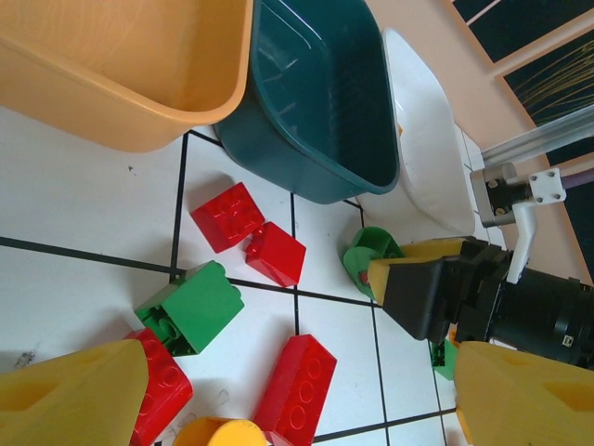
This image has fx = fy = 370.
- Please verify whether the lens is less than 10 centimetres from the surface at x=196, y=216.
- no
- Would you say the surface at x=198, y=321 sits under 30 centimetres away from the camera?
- yes
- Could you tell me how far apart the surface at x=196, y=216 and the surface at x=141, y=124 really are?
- 6.9 centimetres
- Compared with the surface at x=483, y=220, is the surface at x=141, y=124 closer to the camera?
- yes
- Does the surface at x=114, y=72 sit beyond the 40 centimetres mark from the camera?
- no
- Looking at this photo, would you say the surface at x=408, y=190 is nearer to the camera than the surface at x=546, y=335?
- no
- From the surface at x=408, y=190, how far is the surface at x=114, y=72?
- 24.3 centimetres
